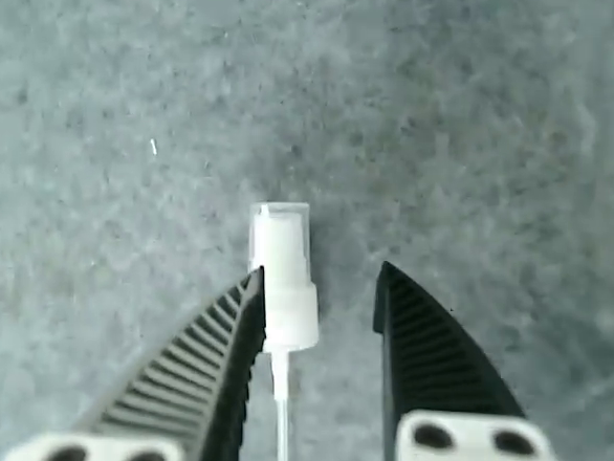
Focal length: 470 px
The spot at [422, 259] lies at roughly 14.3cm from the camera.
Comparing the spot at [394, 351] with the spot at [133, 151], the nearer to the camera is the spot at [394, 351].
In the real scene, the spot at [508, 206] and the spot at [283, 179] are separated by 6.8cm, point to point.
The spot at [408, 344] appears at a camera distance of 10.0cm.
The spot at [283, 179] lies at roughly 15.0cm from the camera.
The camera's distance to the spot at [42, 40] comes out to 16.4cm.
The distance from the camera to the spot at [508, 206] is 13.8cm.
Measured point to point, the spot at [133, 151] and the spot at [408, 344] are 11.1cm apart.
